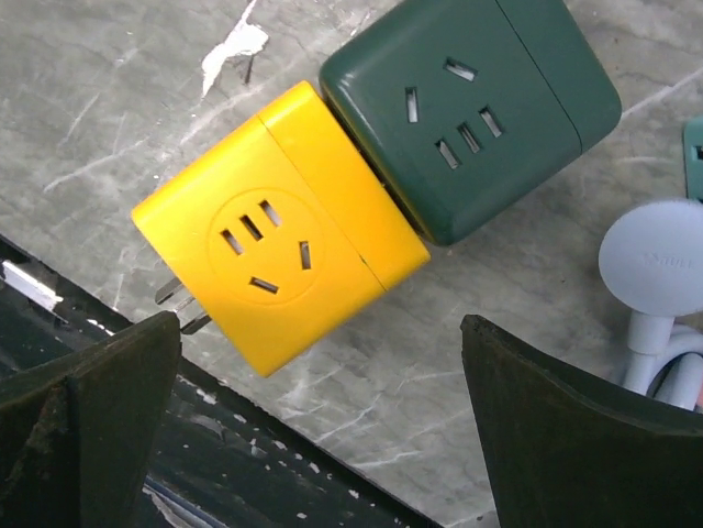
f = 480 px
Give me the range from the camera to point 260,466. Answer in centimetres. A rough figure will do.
About 22cm from the camera.
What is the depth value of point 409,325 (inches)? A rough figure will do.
About 8in from the camera.
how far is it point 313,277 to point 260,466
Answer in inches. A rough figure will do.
My estimate is 5in.
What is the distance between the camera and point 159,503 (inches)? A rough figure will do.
Around 9in.
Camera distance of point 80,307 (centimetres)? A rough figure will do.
I'd estimate 21cm.
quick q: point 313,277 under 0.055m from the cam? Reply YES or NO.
NO
